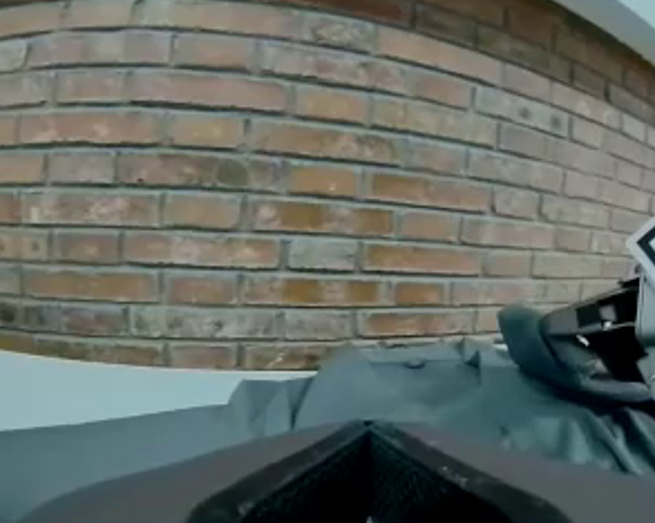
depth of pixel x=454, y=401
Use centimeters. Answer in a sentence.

Along the camera's viewing axis, pixel x=454, y=401 is 36.7 centimetres out.

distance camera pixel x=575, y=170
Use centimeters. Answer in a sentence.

From the look of it, pixel x=575, y=170 is 58.7 centimetres from the camera.

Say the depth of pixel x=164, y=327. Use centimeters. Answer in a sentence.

From the viewpoint of this photo, pixel x=164, y=327 is 51.3 centimetres away.

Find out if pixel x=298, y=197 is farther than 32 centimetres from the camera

Yes

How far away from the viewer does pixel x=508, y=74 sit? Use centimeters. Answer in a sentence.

From the lens, pixel x=508, y=74 is about 51.8 centimetres away.

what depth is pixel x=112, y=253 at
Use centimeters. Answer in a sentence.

In camera coordinates, pixel x=112, y=253 has a depth of 47.6 centimetres.

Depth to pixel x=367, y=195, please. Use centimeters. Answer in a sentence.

The estimated depth of pixel x=367, y=195 from the camera is 52.5 centimetres.

